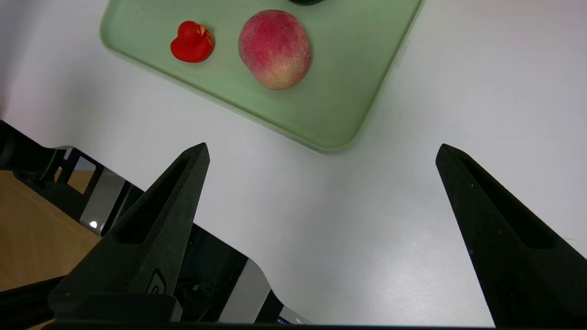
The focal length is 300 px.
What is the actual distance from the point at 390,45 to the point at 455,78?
0.073m

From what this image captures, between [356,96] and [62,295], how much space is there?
29.5cm

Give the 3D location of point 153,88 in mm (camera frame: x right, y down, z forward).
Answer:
(-184, -102, 383)

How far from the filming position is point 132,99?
1.283ft

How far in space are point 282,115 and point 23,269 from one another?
1.835 metres

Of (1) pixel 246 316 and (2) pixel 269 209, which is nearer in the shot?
(2) pixel 269 209

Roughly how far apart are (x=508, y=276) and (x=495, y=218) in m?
0.014

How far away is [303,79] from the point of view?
0.331 m

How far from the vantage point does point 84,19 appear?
424 millimetres

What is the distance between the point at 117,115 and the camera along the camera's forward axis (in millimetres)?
396

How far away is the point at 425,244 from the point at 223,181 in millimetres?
226

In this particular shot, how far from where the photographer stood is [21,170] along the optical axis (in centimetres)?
52.1

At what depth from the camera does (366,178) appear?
0.306 metres

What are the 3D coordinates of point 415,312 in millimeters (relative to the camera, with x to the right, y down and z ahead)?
(115, 140, 284)

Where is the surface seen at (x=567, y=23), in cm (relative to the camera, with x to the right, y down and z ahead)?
(24.9, -13.2, 27.1)

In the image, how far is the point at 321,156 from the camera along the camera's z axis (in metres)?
0.320

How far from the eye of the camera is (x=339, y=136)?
0.316m

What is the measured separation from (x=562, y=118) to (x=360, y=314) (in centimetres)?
26.3

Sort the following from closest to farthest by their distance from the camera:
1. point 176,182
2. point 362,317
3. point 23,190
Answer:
point 176,182
point 362,317
point 23,190

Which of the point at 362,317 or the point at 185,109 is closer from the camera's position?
the point at 362,317

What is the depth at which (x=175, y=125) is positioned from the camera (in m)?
0.371

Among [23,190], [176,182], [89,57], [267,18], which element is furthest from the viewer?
[23,190]

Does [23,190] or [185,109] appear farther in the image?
[23,190]
